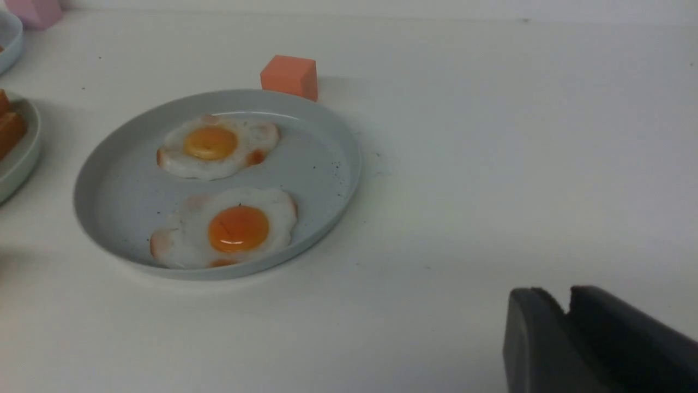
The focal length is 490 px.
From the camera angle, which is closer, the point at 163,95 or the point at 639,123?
the point at 639,123

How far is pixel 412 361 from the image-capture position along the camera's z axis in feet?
0.826

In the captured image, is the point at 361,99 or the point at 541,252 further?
the point at 361,99

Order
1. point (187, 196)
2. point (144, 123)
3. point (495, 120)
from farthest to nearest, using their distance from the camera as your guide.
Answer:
point (495, 120) → point (144, 123) → point (187, 196)

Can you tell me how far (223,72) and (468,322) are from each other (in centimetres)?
32.8

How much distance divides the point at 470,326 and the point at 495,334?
0.013m

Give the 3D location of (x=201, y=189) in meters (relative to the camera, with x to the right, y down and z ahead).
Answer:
(-0.108, -0.011, 0.339)

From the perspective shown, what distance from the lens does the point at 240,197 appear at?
12.63 inches

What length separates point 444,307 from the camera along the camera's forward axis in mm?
274

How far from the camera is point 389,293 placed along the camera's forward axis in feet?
0.922

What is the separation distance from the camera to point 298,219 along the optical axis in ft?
1.042

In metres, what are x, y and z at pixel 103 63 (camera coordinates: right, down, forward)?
(-0.245, -0.137, 0.476)

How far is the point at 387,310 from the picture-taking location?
0.898ft

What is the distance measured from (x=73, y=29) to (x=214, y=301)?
41.4 cm

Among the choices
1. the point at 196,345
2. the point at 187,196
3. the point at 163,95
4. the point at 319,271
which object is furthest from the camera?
the point at 163,95

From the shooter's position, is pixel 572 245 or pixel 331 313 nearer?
pixel 331 313

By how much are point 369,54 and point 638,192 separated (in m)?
0.272

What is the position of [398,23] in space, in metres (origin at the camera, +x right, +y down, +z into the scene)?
(0.042, -0.198, 0.540)

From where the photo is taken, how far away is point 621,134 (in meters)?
0.387

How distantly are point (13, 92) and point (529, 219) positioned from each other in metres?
0.447

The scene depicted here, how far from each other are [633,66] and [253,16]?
1.285 feet

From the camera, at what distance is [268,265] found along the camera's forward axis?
0.281 meters

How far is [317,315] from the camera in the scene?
0.272 m
